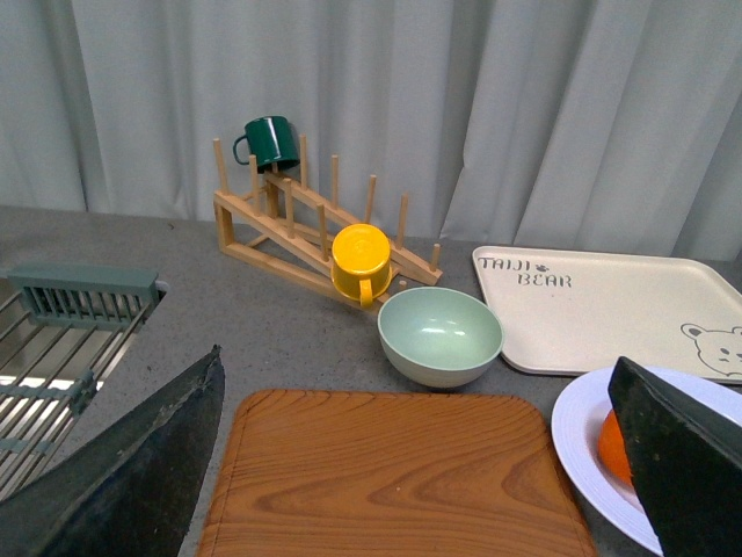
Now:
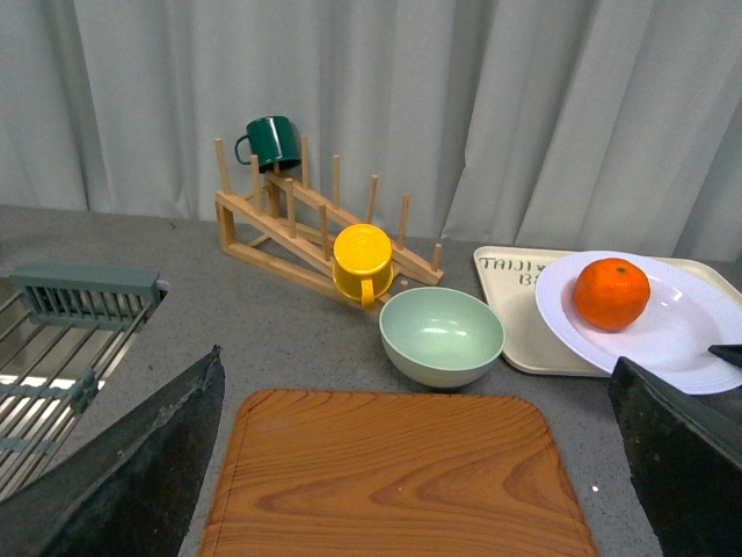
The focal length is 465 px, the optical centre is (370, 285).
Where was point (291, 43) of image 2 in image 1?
[289, 43]
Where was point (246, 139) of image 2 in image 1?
[244, 140]
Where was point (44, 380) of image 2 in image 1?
[43, 380]
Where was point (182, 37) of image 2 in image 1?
[180, 37]
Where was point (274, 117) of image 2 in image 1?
[272, 117]
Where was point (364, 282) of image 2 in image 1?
[362, 282]
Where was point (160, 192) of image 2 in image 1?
[159, 192]
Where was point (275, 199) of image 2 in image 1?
[273, 199]
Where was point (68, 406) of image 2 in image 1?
[67, 407]
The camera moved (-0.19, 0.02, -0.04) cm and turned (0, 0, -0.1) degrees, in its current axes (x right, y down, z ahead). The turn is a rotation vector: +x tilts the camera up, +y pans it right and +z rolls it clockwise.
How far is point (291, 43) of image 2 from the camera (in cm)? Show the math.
Match in image 1: (289, 43)
Lens distortion: small
Corrected for the turn = (289, 43) rotated by (0, 0, 0.1) degrees = (289, 43)
Shift in x = 289 − 291 = -2 px, too small to triangulate
Depth by eye ≈ 63.8 cm
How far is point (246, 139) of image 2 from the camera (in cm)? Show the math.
Match in image 1: (244, 140)
Lens distortion: small
Corrected for the turn = (244, 140) rotated by (0, 0, 0.1) degrees = (244, 140)
Shift in x = 244 − 246 = -2 px, too small to triangulate
Depth by eye ≈ 70.4 cm
